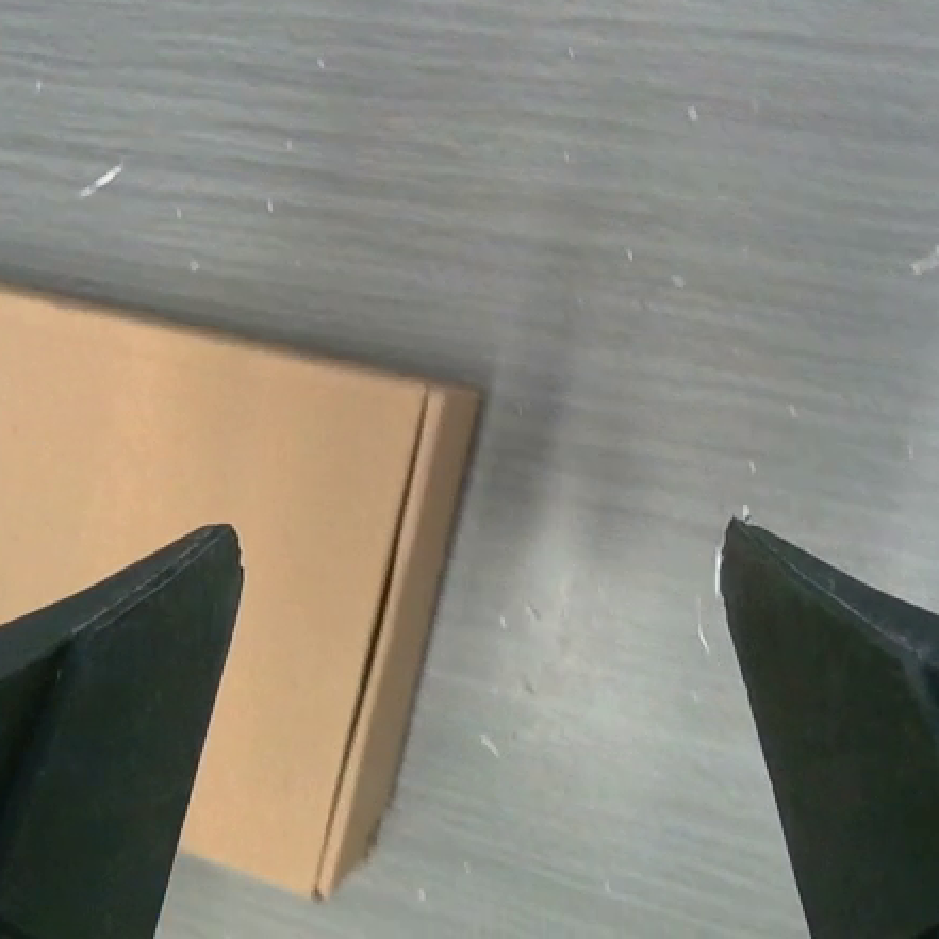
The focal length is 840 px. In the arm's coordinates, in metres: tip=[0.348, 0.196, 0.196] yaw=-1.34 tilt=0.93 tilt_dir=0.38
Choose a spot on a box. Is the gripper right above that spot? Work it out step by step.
Box: pixel (15, 443)
Where the gripper would land: (573, 500)
Error right in the image ≈ -0.199 m
Error up in the image ≈ 0.022 m
Image right, in the arm's axes = (cos(yaw), sin(yaw)) = (cos(-1.34), sin(-1.34)) = (0.229, -0.973)
Image up, in the arm's axes = (-sin(yaw), cos(yaw)) = (0.973, 0.229)
Move = error right * image right + error up * image up = -0.199 * (0.229, -0.973) + 0.022 * (0.973, 0.229) = (-0.024, 0.199) m
New position = tip + move = (0.348, 0.196) + (-0.024, 0.199) = (0.324, 0.395) m
Distance to move = sqrt((-0.024)^2 + 0.199^2) = 0.200 m
Lined up (within 0.02 m)? 0.200 >= 0.02, so no
